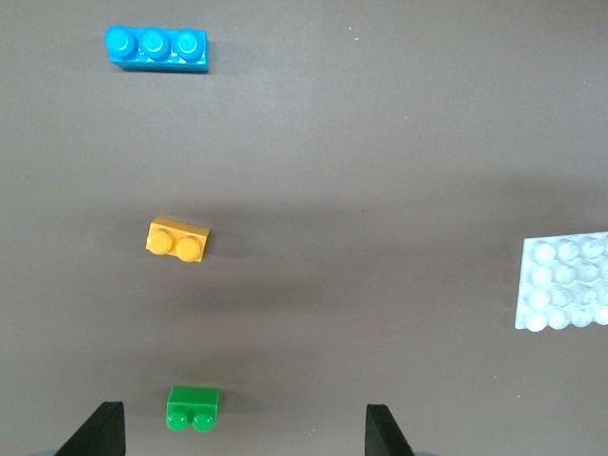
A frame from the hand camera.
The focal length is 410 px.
Please tell me how long the blue three-stud brick at pixel (150, 48) is. Give it in m. Answer: 0.094 metres.
Planning a pinch grasp on the green two-stud brick at pixel (190, 406): how wide is it? Give it in m. Answer: 0.063 metres.
Ranking the yellow block and the blue three-stud brick at pixel (150, 48) by distance from the camera, which comes out farther? Answer: The yellow block.
what is distance of the green two-stud brick at pixel (190, 406) to the camera
Give it in m. Answer: 0.512 metres.
How far should the jaws open to grab the blue three-stud brick at pixel (150, 48)? Give it in m. Answer: 0.043 metres.
